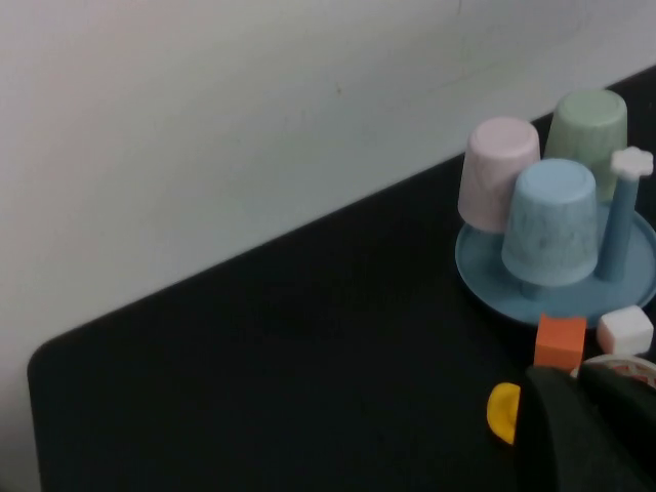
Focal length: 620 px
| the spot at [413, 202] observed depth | 71.0 centimeters |
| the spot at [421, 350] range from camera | 56.0 centimeters |
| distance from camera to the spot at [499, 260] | 61.1 centimeters |
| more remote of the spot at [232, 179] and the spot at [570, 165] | the spot at [232, 179] |
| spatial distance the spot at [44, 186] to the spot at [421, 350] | 36.1 centimeters |
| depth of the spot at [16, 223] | 55.5 centimeters |
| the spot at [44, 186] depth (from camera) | 54.6 centimeters |
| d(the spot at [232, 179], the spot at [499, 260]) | 27.8 centimeters |
